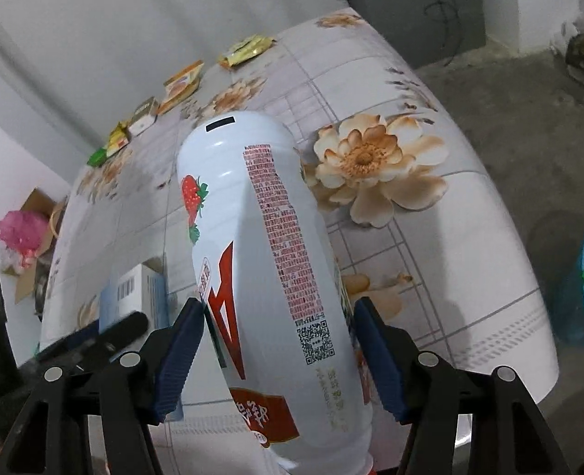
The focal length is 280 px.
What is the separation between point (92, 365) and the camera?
12.5 centimetres

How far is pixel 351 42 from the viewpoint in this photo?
0.26 m

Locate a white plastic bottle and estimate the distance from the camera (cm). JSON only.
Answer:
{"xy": [270, 276], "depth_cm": 9.2}

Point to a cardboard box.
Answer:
(37,207)

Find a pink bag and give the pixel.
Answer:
(18,230)

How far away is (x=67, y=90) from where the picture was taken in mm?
762

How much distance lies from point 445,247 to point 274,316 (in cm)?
9.5

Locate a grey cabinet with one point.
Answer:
(417, 4)

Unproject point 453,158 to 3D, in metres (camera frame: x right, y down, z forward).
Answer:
(0.099, -0.048, 0.149)

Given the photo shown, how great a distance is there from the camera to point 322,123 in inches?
8.07

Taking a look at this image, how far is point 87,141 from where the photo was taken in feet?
3.21

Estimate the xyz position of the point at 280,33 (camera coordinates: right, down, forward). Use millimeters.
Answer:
(-14, -305, 345)

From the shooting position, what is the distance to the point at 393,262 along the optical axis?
0.450ft

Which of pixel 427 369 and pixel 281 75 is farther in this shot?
pixel 281 75

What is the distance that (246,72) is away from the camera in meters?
0.31

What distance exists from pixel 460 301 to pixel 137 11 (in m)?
1.13

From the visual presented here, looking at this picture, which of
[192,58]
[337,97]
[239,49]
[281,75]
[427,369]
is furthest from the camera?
[192,58]

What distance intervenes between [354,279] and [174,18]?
1050 millimetres

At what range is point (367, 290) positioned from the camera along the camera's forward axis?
137mm

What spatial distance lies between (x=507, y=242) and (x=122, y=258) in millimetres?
296

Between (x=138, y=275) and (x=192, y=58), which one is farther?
(x=192, y=58)
